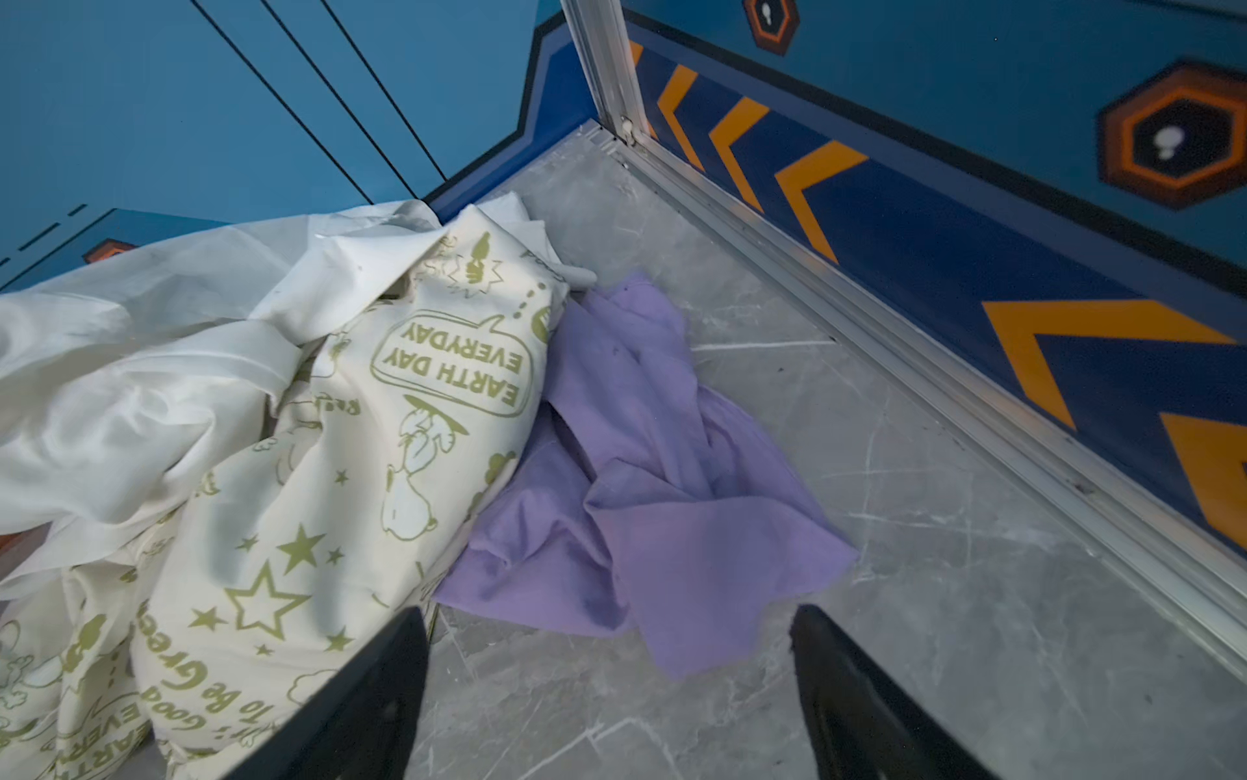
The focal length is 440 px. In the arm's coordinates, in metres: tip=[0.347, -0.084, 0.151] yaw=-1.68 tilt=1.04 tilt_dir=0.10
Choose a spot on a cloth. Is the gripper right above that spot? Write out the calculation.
Cloth: at (655, 524)
Spot straight below the gripper: (689, 641)
Error right in the image ≈ -0.006 m
Error up in the image ≈ 0.040 m
Image right, in the arm's axes = (cos(yaw), sin(yaw)) = (cos(-1.68), sin(-1.68)) = (-0.109, -0.994)
Image up, in the arm's axes = (-sin(yaw), cos(yaw)) = (0.994, -0.109)
Move = error right × image right + error up × image up = -0.006 × (-0.109, -0.994) + 0.040 × (0.994, -0.109) = (0.040, 0.002) m
New position = tip + move = (0.347, -0.084) + (0.040, 0.002) = (0.387, -0.082) m
Distance to move = √(0.040² + 0.002²) = 0.040 m
Lined up (within 0.02 m)? 0.040 ≥ 0.02, so no
